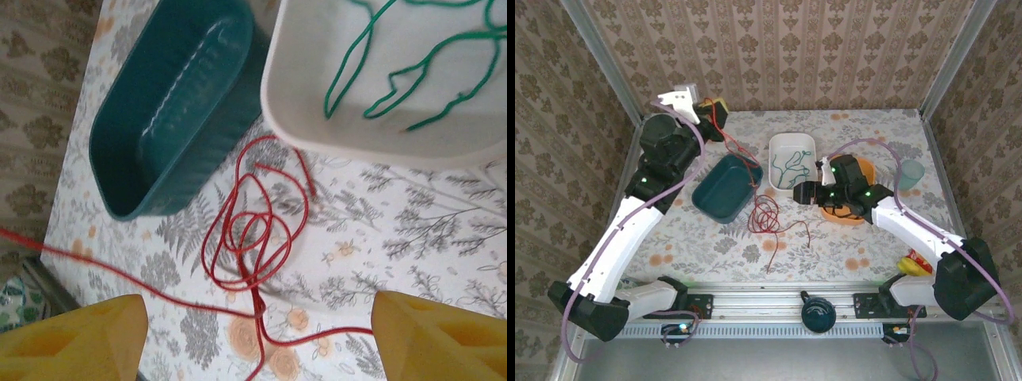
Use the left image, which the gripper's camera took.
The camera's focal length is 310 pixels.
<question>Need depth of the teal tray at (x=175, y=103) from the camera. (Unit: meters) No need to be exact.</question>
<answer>approx. 0.38 m</answer>
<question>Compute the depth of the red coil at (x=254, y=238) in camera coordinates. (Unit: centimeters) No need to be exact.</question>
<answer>approx. 29 cm</answer>
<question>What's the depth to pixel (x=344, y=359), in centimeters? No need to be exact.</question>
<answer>approx. 22 cm</answer>
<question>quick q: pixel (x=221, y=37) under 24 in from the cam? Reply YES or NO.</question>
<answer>YES</answer>
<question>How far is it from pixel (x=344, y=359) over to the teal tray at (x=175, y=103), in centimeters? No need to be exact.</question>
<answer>approx. 32 cm</answer>
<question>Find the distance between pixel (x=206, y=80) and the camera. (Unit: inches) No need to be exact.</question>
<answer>approx. 14 in</answer>
